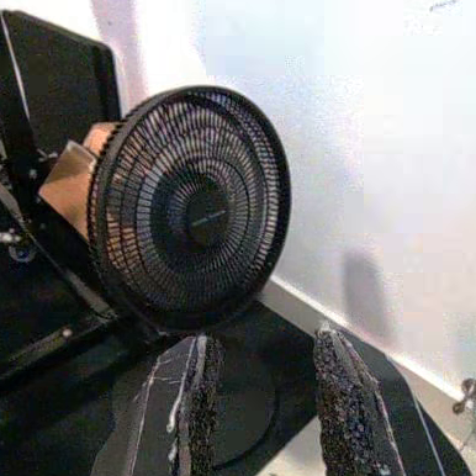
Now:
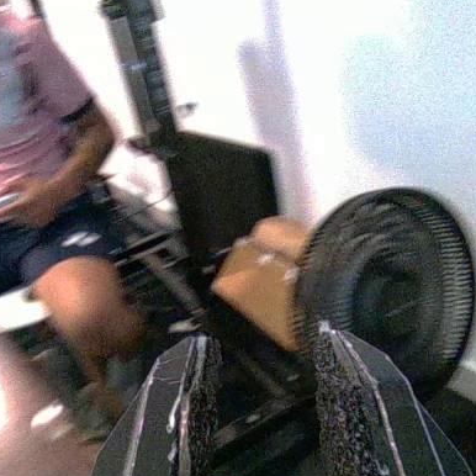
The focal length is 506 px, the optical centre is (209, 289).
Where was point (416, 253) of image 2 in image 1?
[228, 161]
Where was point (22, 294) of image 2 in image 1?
out of view
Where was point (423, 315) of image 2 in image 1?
[232, 226]
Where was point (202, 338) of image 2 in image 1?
on the gripper
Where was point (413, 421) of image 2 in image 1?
on the gripper
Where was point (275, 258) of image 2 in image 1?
hidden
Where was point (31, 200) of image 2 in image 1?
out of view
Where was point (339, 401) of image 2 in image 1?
on the gripper
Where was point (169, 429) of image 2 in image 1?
on the gripper
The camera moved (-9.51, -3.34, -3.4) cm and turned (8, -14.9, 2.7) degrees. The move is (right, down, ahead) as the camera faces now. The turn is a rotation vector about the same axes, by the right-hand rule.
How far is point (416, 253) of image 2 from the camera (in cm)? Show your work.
In image 1: (228, 161)
Lens distortion: small
Without the rotation = (228, 161) rotated by (-8, 14.9, -2.7) degrees = (357, 227)
Disparity in x = 357 − 416 = -59 px
Pixels from centre = 357 − 209 = 148 px
Depth = (focal length × move right − pixels from centre × move ahead) / disparity = (506 × (-9.51) − 148 × (-3.4)) / (-59) = (-4812.06 − (-503.2)) / (-59) = -4308.86 / (-59) = 73.0 cm
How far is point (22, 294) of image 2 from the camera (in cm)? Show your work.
In image 1: out of view, so can't triangulate
Depth ≈ 103.3 cm
